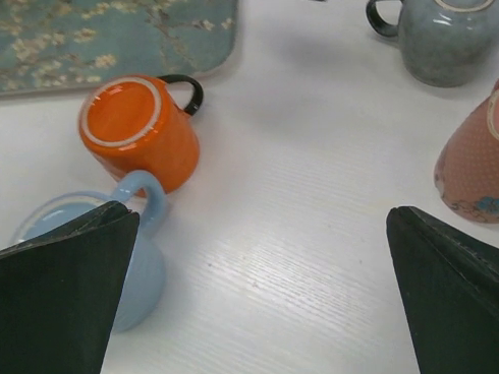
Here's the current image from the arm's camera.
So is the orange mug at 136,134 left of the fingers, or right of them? left
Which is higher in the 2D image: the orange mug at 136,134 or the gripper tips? the orange mug at 136,134
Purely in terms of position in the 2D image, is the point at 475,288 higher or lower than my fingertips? lower
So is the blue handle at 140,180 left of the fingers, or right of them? left
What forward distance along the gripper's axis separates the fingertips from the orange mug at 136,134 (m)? 0.160
